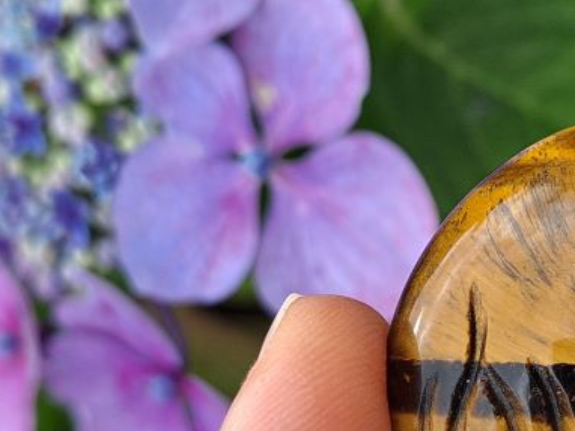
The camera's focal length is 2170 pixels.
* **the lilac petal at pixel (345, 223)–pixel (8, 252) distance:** 4.7cm.
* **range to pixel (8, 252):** 23.8cm.
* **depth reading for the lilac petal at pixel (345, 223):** 20.8cm.
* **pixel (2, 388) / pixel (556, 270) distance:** 9.9cm.
